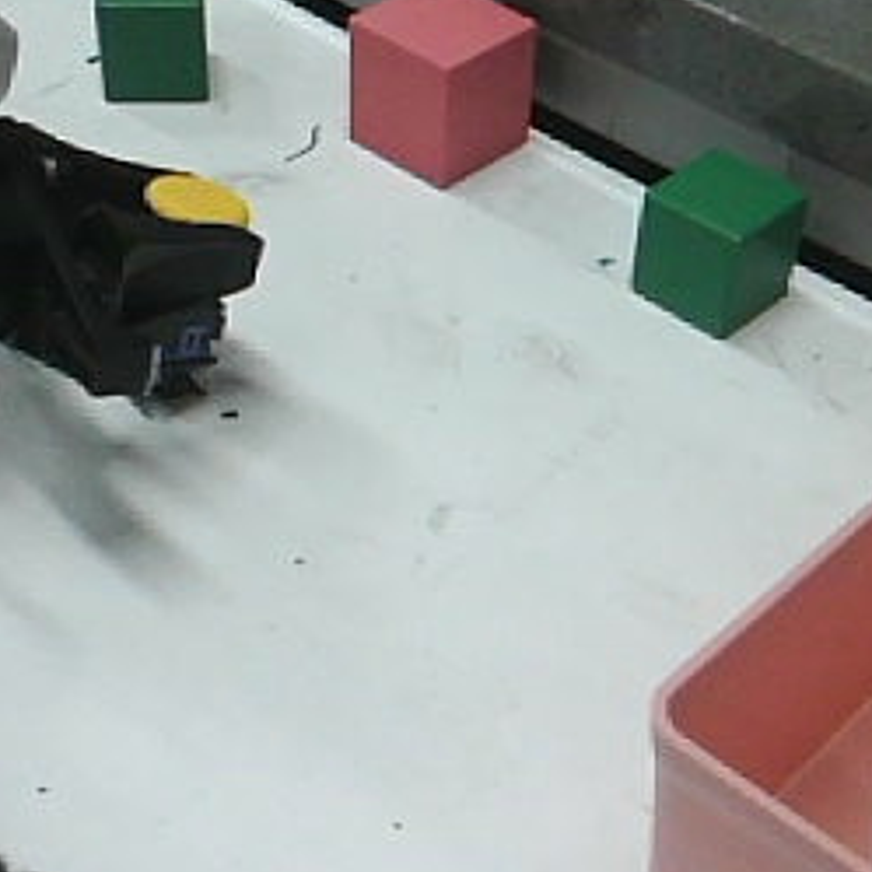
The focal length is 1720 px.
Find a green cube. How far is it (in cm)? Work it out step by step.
Position in the image: (723, 222)
Opposite edges: (682, 317), (749, 166)
Span in pixels = √((749 - 682)² + (317 - 166)²) = 165 px
Actual span ≈ 6.5 cm
Distance from the camera = focal length × actual span / span in pixels = 1720 × 6.5 / 165 = 67.8 cm
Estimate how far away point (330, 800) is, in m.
0.523
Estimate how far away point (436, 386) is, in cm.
66.9
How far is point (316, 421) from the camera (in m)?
0.650
